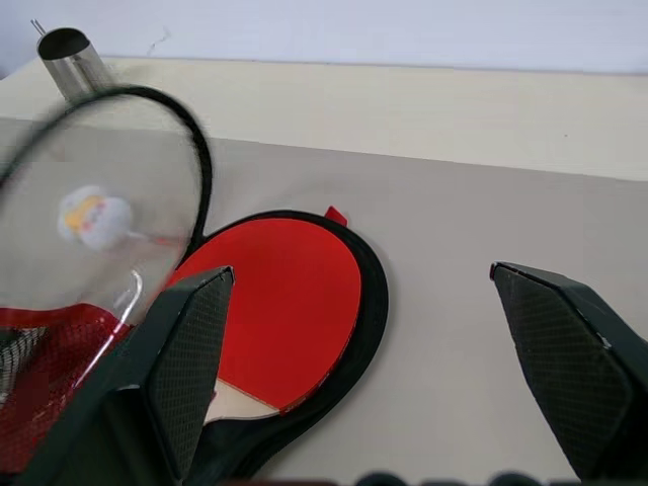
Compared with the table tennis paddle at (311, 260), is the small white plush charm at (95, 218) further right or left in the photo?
left

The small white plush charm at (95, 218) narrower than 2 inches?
Nope.

